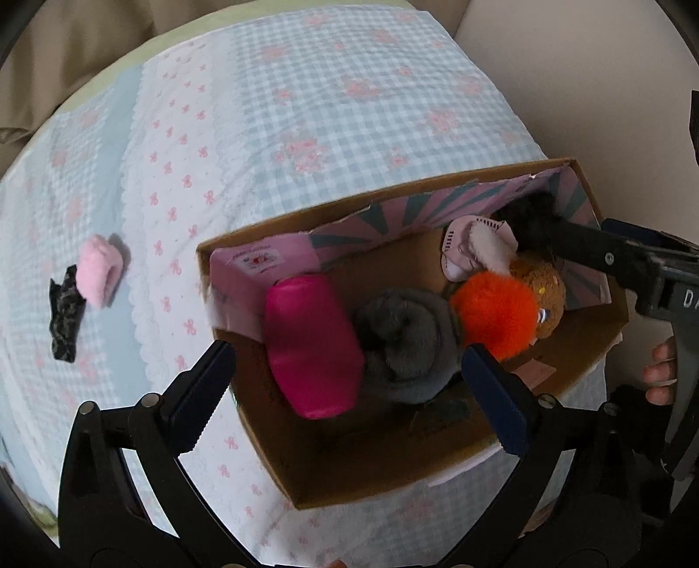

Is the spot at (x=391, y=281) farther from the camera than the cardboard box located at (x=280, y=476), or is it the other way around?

spot at (x=391, y=281)

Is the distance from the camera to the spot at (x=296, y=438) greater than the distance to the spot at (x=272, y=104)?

no

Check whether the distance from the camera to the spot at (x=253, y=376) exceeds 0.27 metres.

no

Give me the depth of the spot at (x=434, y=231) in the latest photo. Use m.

0.243

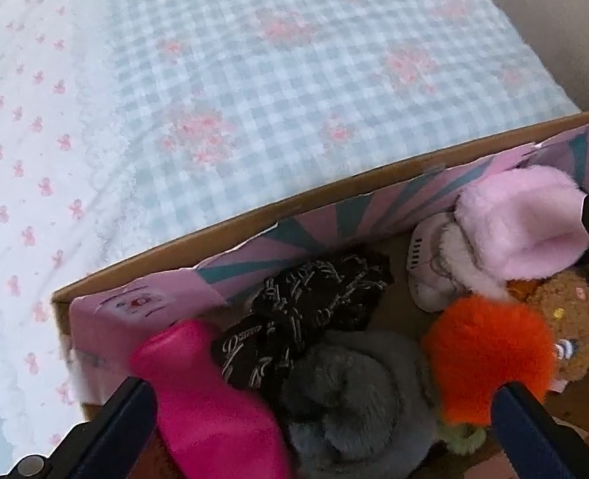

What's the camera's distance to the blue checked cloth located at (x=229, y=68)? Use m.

0.317

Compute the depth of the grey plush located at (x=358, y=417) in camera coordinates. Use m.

0.164

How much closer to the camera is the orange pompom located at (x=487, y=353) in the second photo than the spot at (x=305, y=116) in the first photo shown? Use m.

0.129

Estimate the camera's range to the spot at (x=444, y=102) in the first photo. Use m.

0.317

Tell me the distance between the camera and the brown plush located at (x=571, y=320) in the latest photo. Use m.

0.164

